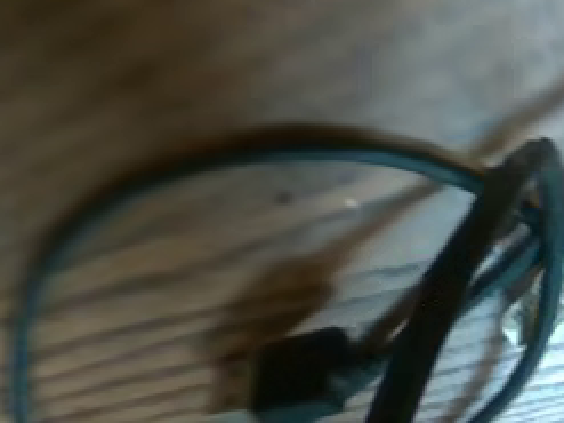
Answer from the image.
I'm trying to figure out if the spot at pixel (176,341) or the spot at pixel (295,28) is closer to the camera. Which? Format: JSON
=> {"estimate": "spot at pixel (295,28)"}
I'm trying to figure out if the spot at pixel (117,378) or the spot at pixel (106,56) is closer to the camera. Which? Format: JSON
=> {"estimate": "spot at pixel (106,56)"}
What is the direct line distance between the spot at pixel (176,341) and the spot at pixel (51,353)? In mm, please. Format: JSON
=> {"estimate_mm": 26}
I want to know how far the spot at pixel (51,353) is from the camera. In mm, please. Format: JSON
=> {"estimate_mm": 146}
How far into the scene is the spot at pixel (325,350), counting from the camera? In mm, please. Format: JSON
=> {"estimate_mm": 135}
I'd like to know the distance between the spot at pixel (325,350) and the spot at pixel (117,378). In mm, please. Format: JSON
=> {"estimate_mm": 44}
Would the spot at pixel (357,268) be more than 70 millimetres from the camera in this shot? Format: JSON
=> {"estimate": true}
